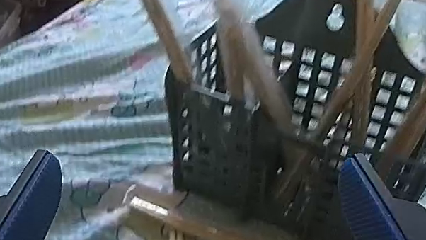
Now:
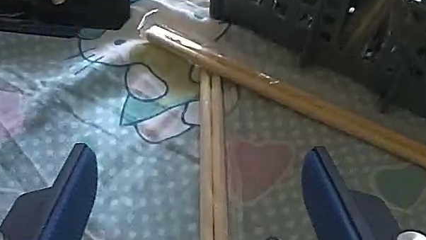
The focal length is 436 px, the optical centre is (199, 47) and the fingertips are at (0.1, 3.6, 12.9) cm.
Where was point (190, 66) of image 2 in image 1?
[161, 226]
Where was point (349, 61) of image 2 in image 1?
[273, 214]
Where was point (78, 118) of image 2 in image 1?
out of view
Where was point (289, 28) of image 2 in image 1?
[229, 195]
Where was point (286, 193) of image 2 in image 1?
out of view
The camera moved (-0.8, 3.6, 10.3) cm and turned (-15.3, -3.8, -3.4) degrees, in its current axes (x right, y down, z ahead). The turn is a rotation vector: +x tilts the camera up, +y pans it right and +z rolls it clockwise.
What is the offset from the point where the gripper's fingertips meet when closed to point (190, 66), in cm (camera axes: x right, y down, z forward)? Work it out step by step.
In image 1: (161, 226)
Lens distortion: too large to triangulate
Depth ≈ 22.4 cm
Right of the camera = (x - centre x) * depth / focal length = (190 - 199) * 22.4 / 436 = -0.5 cm
Down from the camera = (y - centre y) * depth / focal length = (66 - 47) * 22.4 / 436 = 1.0 cm
Offset = (right, down, depth) - fingertips = (-0.5, 1.0, 22.4) - (0.1, 3.6, 12.9) = (-0.6, -2.6, 9.5) cm
Between the fingers? no
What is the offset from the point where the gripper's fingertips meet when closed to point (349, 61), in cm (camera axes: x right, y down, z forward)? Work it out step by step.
In image 1: (273, 214)
Lens distortion: noticeable, but triangulation still works here
With the camera's turn undone = (273, 214) rotated by (15.3, 3.8, 3.4) degrees = (291, 96)
Disparity in x = 291 - 349 = -58 px
Pixels from centre = 291 - 199 = 92 px
Depth = (focal length * move right - pixels from centre * move ahead) / disparity = (436 * (-0.8) - 92 * 10.3) / (-58) = (-348.8 - 947.6) / (-58) = -1296.4 / (-58) = 22.4 cm
Right of the camera ≈ 8.0 cm
Down from the camera ≈ 0.7 cm
Offset = (right, down, depth) - fingertips = (8.0, 0.7, 22.4) - (0.1, 3.6, 12.9) = (7.9, -2.9, 9.5) cm
Between the fingers? no
